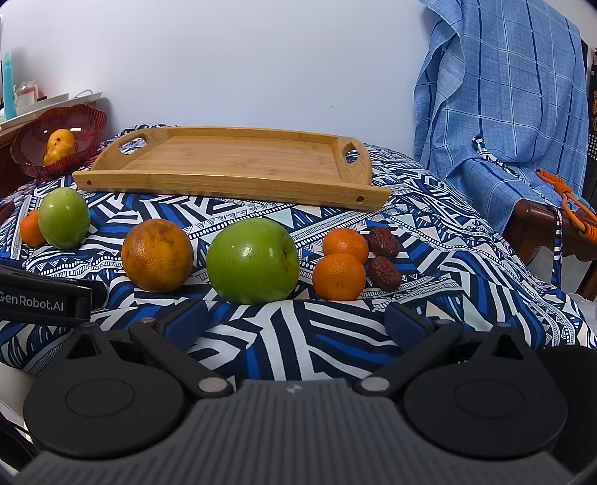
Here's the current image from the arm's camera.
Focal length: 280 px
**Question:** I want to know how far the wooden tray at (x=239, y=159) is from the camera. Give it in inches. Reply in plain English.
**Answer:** The camera is separated from the wooden tray at (x=239, y=159) by 14.6 inches.

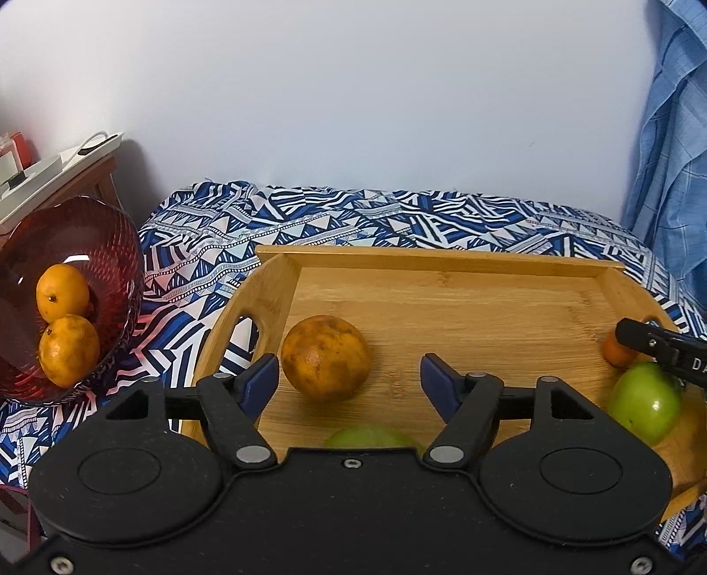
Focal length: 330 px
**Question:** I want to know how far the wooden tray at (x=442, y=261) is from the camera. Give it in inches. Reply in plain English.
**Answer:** The camera is separated from the wooden tray at (x=442, y=261) by 11.1 inches.

